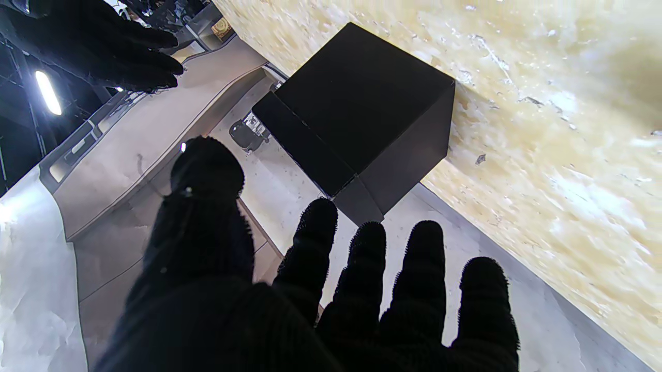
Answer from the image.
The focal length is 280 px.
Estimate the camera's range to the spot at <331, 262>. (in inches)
23.0 inches

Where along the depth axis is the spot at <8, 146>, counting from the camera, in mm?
3064 millimeters

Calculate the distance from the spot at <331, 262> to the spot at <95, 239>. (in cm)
69.9 centimeters

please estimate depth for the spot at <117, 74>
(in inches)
10.0 inches

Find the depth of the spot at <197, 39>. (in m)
1.008 meters

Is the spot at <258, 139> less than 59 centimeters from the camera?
No

